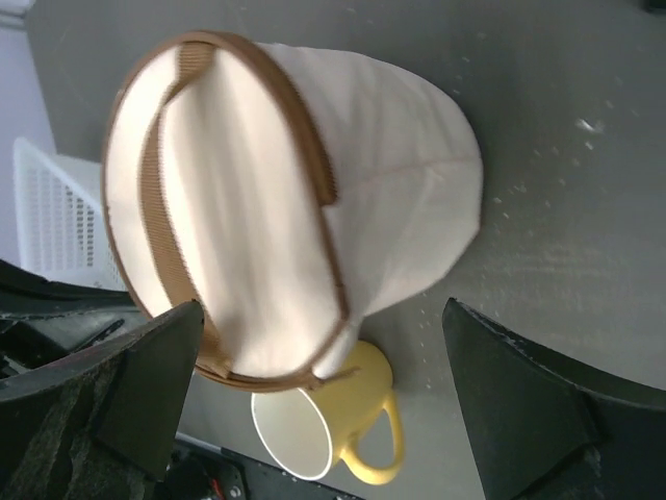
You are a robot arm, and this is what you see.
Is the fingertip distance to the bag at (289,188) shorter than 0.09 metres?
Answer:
Yes
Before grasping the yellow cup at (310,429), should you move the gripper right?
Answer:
No
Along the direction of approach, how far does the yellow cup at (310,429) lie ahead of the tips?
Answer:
2 centimetres
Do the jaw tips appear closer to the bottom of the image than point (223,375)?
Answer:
No
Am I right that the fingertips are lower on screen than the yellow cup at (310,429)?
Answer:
No
